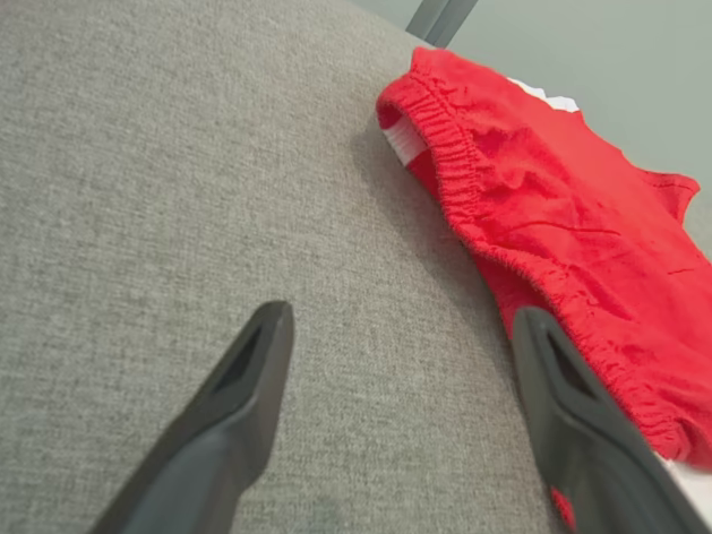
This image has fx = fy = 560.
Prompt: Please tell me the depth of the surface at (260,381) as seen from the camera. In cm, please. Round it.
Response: 8 cm.

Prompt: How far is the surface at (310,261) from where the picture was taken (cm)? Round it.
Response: 18 cm.

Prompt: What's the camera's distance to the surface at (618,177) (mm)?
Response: 362 mm.

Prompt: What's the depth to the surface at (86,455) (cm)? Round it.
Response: 12 cm.

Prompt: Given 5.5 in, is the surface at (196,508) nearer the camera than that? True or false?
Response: True.

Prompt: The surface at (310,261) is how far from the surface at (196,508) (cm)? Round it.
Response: 12 cm.

